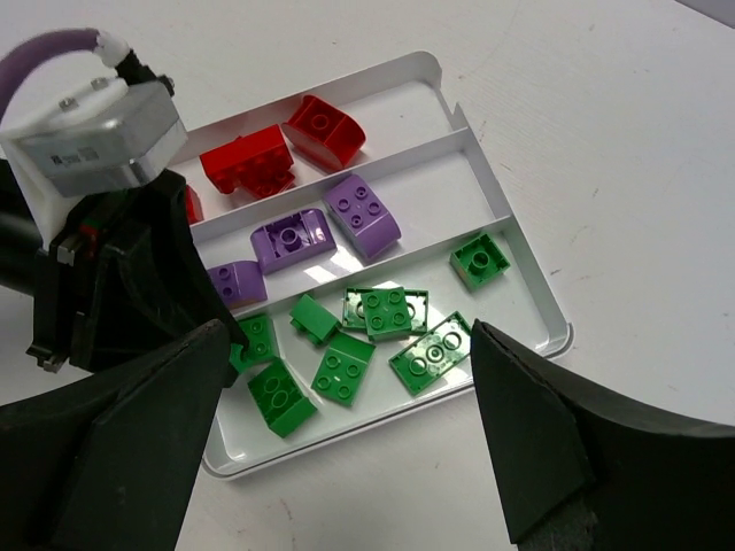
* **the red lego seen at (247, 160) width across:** 6.1 centimetres
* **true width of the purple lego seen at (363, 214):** 3.6 centimetres
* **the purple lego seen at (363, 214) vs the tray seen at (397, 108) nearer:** The purple lego
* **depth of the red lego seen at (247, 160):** 33.1 centimetres
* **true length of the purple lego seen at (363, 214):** 6.2 centimetres
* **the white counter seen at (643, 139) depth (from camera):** 38.2 centimetres
